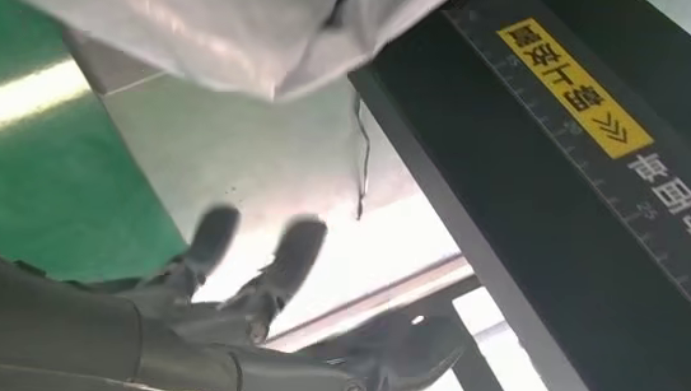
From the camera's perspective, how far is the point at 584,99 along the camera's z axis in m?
0.281

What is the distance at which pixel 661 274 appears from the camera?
0.232 metres

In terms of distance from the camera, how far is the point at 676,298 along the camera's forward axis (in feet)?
0.743

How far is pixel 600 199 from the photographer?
9.91 inches

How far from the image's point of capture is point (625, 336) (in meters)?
0.219

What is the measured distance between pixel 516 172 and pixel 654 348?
0.092m

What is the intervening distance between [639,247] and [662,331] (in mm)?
36

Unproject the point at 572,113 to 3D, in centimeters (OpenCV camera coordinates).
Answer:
(11.1, -4.0, 27.7)

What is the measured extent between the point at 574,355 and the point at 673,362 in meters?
0.036

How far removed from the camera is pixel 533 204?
0.252 meters

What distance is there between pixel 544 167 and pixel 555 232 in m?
0.034

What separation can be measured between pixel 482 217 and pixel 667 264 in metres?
0.077

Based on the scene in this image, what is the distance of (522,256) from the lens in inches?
9.42

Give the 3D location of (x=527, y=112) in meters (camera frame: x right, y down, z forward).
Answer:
(0.090, -0.041, 0.279)

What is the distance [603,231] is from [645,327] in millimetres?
44

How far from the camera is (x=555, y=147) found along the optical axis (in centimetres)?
26.7

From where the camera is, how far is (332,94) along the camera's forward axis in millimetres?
529

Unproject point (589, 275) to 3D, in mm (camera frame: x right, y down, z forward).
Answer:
(102, 34, 234)
